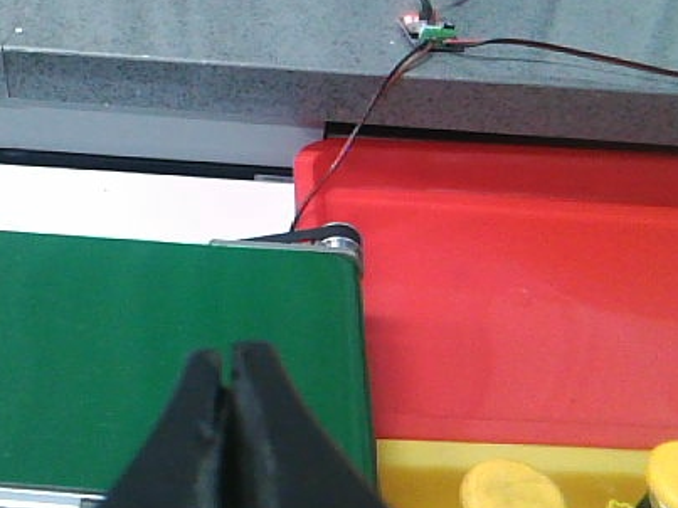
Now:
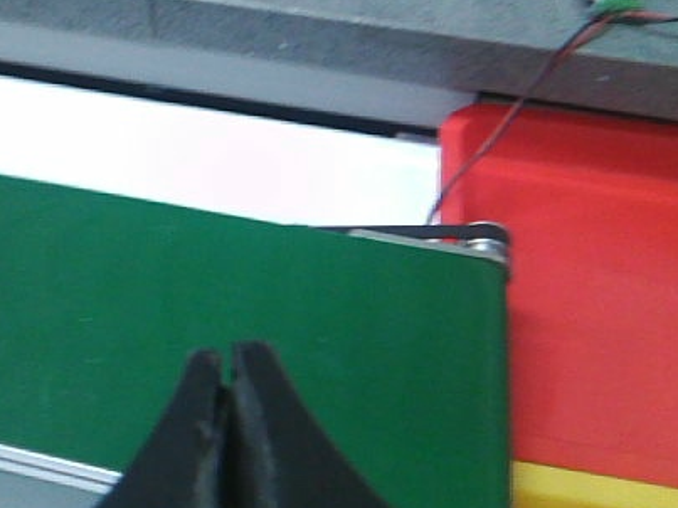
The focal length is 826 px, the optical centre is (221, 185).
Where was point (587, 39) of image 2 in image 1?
[413, 65]
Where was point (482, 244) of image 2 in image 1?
[335, 242]
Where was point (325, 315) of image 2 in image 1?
[186, 317]
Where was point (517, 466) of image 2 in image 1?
[380, 444]
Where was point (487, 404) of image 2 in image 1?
[346, 379]
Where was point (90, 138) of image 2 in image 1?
out of view
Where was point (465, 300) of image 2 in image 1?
[320, 291]
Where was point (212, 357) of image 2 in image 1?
on the gripper
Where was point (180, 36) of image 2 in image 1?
[37, 90]
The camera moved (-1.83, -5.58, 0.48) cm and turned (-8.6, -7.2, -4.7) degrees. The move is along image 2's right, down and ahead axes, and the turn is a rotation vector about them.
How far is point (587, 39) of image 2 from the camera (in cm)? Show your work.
Same point in image 1: (413, 65)
Lens distortion: small
Corrected for the turn = (413, 65) rotated by (8.6, 7.2, 4.7) degrees = (550, -51)
Shift in y = -51 - 39 = -90 px
Pixels from centre = -51 - 185 = -236 px
Depth = (focal length · move down - pixels from centre · move ahead) / shift = (826 · (-5.58) - (-236) · 0.48) / (-90) = (-4609.08 - (-113.28)) / (-90) = -4495.8 / (-90) = 50.0 cm
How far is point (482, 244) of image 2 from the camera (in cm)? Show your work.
Same point in image 1: (335, 242)
Lens distortion: small
Corrected for the turn = (335, 242) rotated by (8.6, 7.2, 4.7) degrees = (443, 131)
Shift in y = 131 - 244 = -113 px
Pixels from centre = 131 - 185 = -54 px
Depth = (focal length · move down - pixels from centre · move ahead) / shift = (826 · (-5.58) - (-54) · 0.48) / (-113) = (-4609.08 - (-25.92)) / (-113) = -4583.16 / (-113) = 40.6 cm
